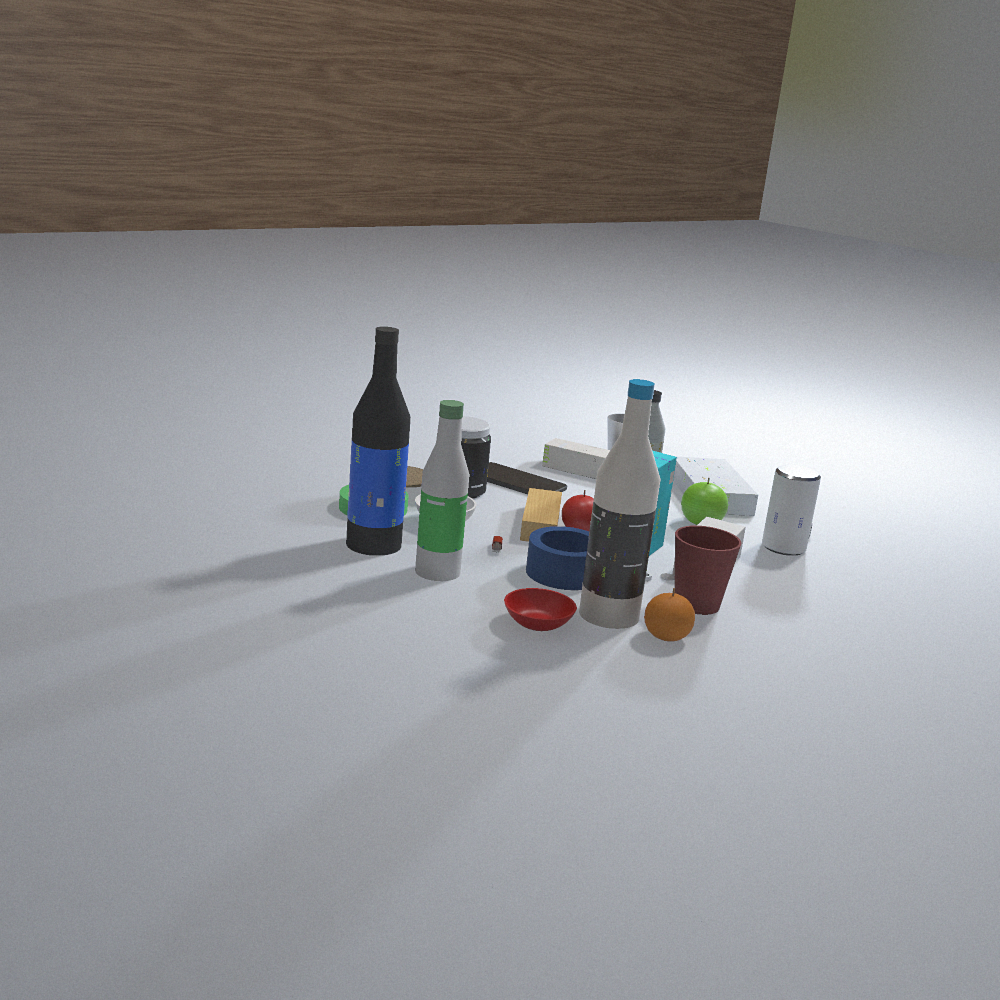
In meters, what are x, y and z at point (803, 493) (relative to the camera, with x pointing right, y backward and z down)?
(0.437, -1.663, -0.009)

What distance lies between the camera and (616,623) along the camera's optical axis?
1413mm

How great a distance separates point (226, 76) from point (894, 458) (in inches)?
112.65

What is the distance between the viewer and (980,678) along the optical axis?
138.3 cm

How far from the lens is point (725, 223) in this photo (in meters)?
6.159

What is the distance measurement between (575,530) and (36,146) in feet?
9.403

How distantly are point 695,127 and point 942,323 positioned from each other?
8.301 feet

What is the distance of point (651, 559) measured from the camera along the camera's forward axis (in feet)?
5.366

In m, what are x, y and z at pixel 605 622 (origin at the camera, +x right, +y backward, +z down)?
(0.129, -1.413, 0.150)

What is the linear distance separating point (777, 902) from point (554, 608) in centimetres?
53.5

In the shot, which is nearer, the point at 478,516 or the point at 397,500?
the point at 397,500

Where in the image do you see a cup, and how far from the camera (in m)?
(704, 566), 1.444 m

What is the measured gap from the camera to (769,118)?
6304mm

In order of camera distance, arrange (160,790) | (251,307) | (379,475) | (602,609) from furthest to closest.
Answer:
(251,307), (379,475), (602,609), (160,790)

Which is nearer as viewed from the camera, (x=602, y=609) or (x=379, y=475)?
(x=602, y=609)

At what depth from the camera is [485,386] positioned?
2455 mm

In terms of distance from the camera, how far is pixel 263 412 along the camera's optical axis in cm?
212.4

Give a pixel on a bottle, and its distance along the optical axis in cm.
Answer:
[379, 456], 150.6 cm

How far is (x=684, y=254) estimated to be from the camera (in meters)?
4.800
